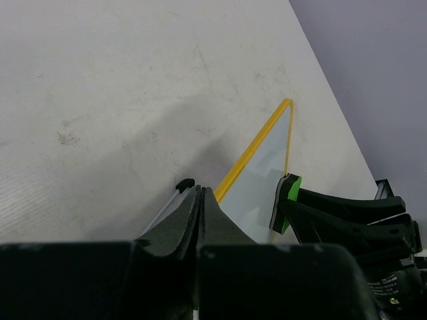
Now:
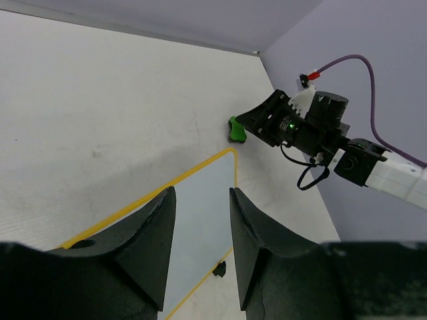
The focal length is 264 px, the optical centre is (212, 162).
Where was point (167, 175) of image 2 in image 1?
[181, 145]
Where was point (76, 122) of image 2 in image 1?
[13, 88]
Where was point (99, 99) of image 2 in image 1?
[42, 38]
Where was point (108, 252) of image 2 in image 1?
on the gripper
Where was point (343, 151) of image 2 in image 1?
moved
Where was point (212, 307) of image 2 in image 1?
hidden
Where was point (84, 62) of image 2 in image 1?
out of view
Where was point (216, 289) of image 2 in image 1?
hidden
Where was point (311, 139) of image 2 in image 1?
moved
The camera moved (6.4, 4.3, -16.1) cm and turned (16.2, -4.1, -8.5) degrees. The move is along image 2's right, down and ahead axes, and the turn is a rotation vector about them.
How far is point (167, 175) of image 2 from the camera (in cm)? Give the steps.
Same point in image 1: (181, 145)
Lens distortion: small
Without the rotation = (181, 145) rotated by (-16.2, 4.1, 8.5) degrees = (197, 217)
Parallax in y = 217 - 175 = 42 px
Pixels from centre = 217 - 162 = 55 px
Depth = (focal length · move down - pixels from centre · move ahead) / parallax = (264 · 4.3 - 55 · (-16.1)) / 42 = (1135.2 - (-885.5)) / 42 = 2020.7 / 42 = 48.1 cm
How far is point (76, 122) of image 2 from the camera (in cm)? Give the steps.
Same point in image 1: (13, 88)
Lens distortion: small
Without the rotation = (13, 88) rotated by (-16.2, 4.1, 8.5) degrees = (56, 142)
Parallax in x = 56 - 76 = -20 px
Pixels from centre = 56 - 212 = -156 px
Depth = (focal length · move right - pixels from centre · move ahead) / parallax = (264 · 6.4 - (-156) · (-16.1)) / (-20) = (1689.6 - 2511.6) / (-20) = -822 / (-20) = 41.1 cm
